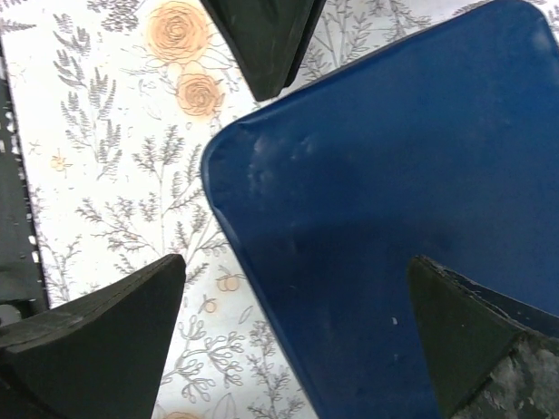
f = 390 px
camera-to-surface at (34,412) distance	7 cm
the surface at (267,288) to the surface at (487,249) straight line	11 cm
further back: the surface at (487,249) or the surface at (125,154)	The surface at (125,154)
camera depth of the surface at (154,50)	25 cm
distance camera to the surface at (435,199)	19 cm
point-to-point distance the surface at (154,50)–the surface at (34,412)	23 cm
